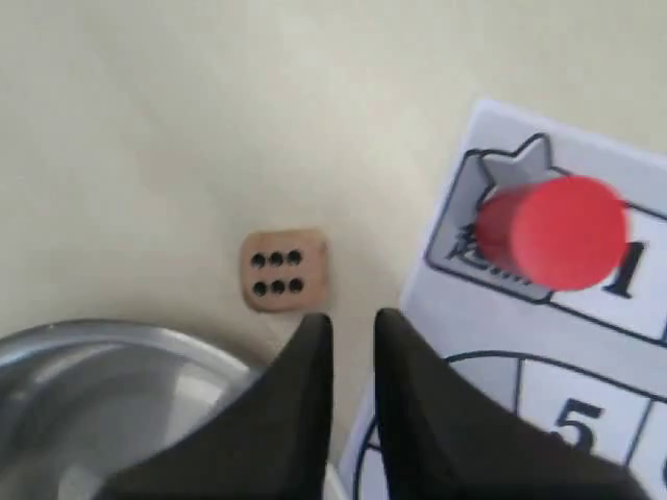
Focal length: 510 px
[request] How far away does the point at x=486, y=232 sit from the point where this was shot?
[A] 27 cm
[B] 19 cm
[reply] [B] 19 cm
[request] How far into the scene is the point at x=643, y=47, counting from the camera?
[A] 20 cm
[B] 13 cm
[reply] [A] 20 cm
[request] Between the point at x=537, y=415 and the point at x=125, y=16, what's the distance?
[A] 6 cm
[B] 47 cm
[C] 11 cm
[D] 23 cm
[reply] [D] 23 cm
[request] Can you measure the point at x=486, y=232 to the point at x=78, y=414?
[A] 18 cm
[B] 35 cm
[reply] [A] 18 cm
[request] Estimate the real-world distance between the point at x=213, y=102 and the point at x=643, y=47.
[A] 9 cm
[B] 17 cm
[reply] [B] 17 cm
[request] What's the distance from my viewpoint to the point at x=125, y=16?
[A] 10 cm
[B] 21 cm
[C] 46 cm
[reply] [B] 21 cm
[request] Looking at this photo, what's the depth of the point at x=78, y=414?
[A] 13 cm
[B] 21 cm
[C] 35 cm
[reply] [B] 21 cm
